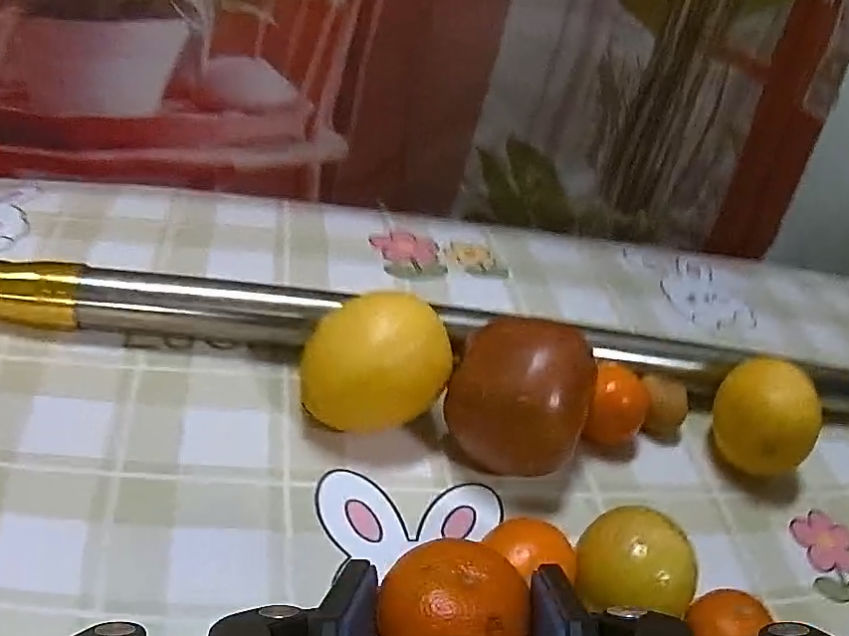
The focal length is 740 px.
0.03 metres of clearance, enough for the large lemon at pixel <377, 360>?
no
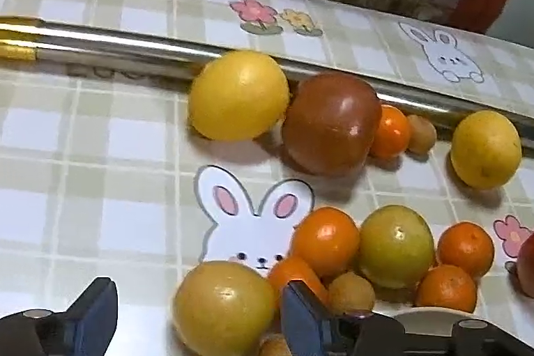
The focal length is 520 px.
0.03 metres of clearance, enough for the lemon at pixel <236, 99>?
no
